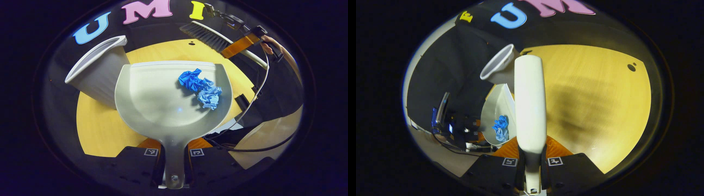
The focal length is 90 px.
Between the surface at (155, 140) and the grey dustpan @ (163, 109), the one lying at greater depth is the grey dustpan @ (163, 109).
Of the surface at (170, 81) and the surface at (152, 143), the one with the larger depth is the surface at (170, 81).
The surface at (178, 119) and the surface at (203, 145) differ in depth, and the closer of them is the surface at (203, 145).
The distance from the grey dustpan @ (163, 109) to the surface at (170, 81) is 57 millimetres.
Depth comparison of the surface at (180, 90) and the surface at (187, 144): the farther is the surface at (180, 90).
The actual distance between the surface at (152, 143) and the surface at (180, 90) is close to 108 millimetres.
